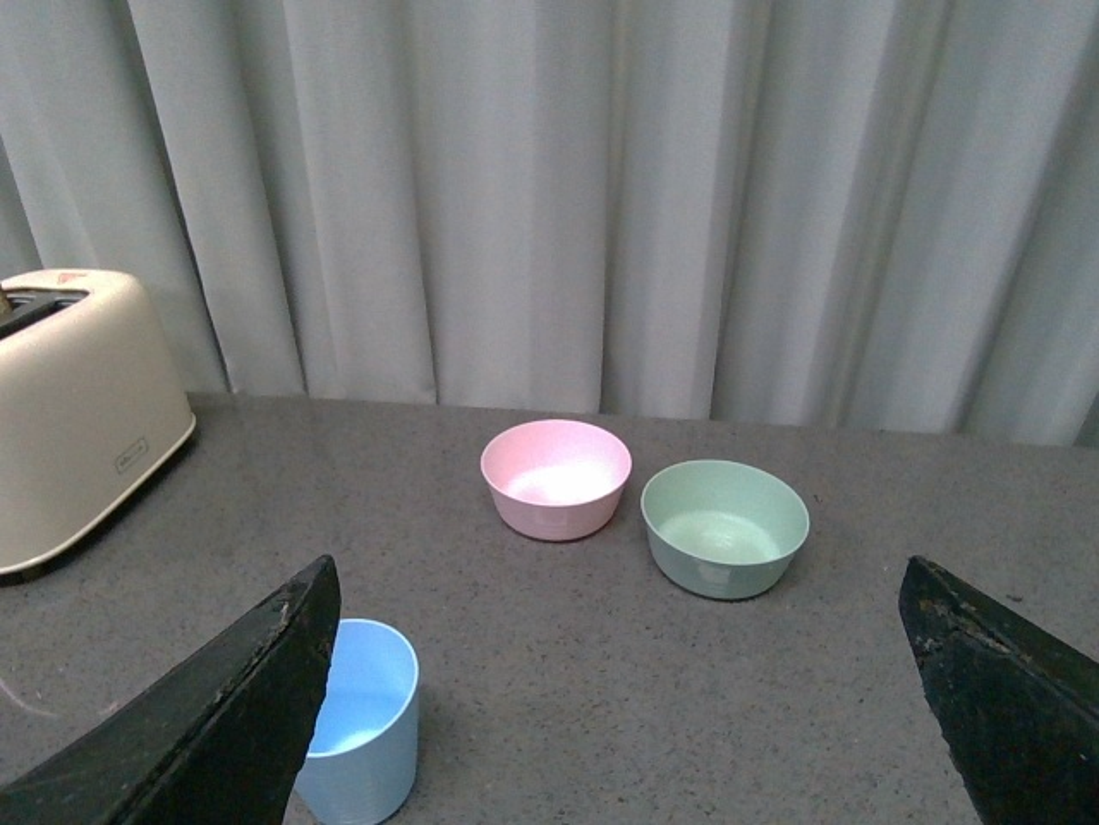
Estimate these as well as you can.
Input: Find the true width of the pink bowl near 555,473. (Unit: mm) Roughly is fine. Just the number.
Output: 112
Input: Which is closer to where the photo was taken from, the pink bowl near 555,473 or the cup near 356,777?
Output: cup
